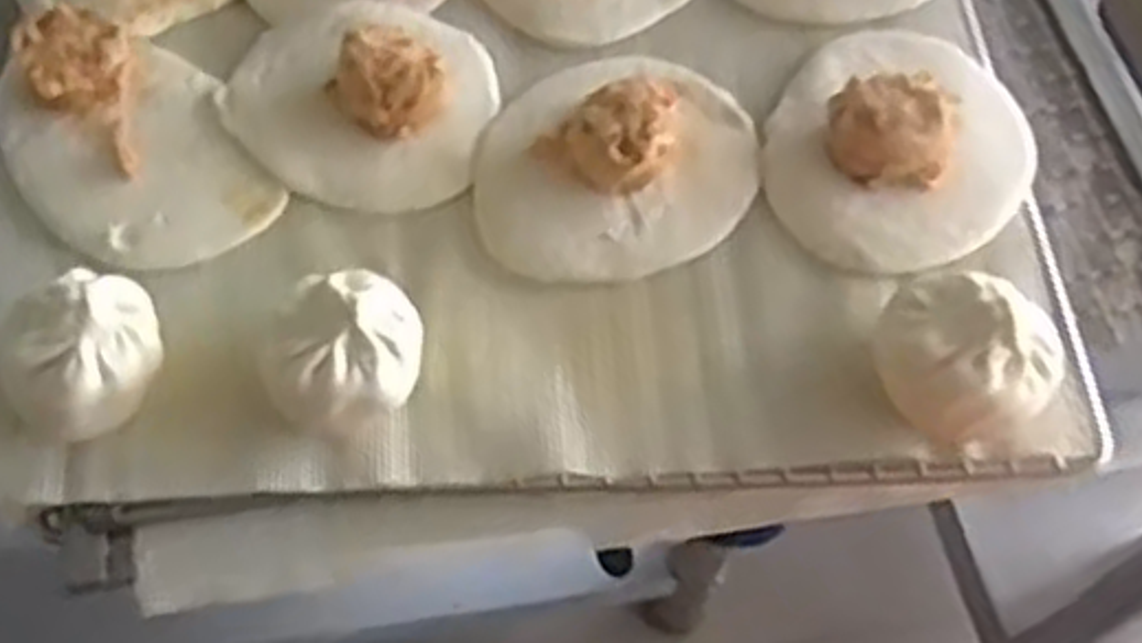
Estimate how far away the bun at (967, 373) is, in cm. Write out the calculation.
Endpoints: (873, 360), (1064, 360)
Actual size ≈ 6.0 cm
Apparent size = 1064 - 873 = 191 px
Focal length ≈ 1400 px
Depth = focal length · actual size / apparent size = 1400 · 6.0 / 191 = 44.0 cm
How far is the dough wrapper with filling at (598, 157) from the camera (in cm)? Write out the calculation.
Endpoints: (471, 173), (759, 173)
Actual size ≈ 10.2 cm
Apparent size = 759 - 471 = 288 px
Depth = focal length · actual size / apparent size = 1400 · 10.2 / 288 = 49.6 cm
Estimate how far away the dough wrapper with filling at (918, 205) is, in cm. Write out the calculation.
Endpoints: (761, 152), (1036, 152)
Actual size ≈ 9.8 cm
Apparent size = 1036 - 761 = 275 px
Depth = focal length · actual size / apparent size = 1400 · 9.8 / 275 = 49.9 cm
